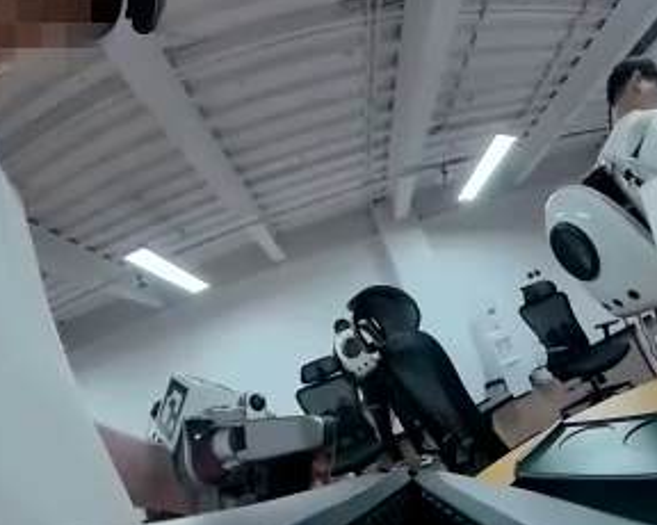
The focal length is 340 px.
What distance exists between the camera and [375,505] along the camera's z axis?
3.07 inches

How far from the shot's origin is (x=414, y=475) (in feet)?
0.298

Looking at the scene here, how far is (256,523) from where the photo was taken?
6.7 cm

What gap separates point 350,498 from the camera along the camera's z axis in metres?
0.078

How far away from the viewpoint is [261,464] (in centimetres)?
26.7

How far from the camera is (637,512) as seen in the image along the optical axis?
189 mm

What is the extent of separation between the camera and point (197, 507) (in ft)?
0.919
